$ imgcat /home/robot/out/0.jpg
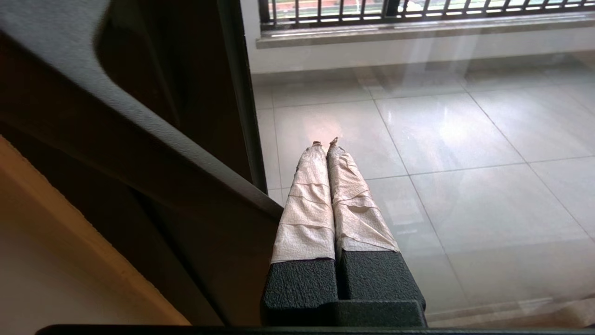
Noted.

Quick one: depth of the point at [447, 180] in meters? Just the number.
1.41
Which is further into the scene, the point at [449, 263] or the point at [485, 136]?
point at [485, 136]
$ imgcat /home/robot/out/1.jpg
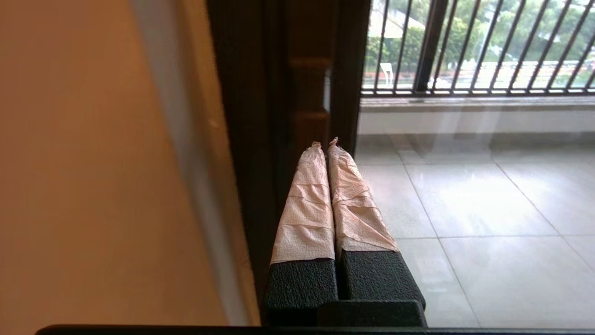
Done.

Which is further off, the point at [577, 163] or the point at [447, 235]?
point at [577, 163]
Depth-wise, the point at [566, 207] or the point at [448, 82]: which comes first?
point at [566, 207]
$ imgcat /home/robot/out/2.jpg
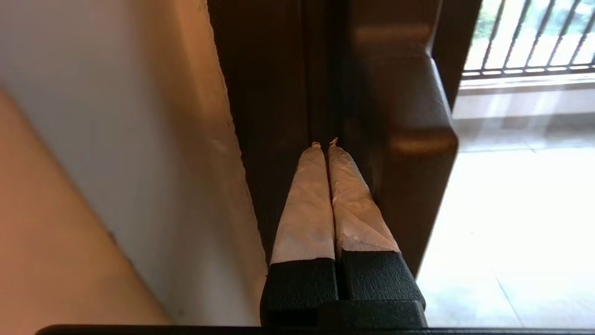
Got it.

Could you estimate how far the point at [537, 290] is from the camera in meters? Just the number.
1.15
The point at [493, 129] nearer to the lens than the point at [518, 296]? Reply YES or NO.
NO
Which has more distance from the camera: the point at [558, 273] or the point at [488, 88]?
point at [488, 88]
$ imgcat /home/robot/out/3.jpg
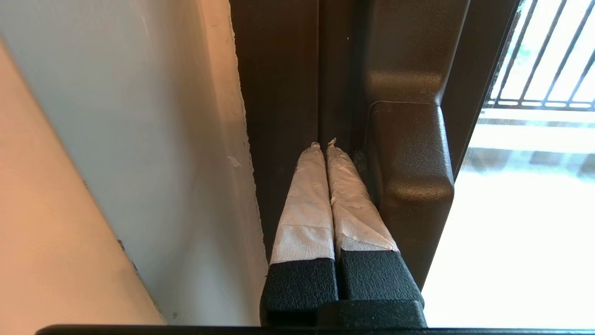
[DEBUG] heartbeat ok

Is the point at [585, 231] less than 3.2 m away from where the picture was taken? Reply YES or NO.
YES
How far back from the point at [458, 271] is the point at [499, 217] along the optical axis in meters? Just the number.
0.20
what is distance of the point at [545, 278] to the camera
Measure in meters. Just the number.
1.22
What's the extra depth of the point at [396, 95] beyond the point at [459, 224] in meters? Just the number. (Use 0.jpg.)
0.52
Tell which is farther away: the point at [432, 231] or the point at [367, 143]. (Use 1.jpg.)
point at [367, 143]
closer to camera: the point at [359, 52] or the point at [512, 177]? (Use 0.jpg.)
point at [512, 177]
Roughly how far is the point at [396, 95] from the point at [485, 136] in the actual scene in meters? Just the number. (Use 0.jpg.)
0.53
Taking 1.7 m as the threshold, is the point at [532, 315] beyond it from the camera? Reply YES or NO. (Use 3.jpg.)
NO
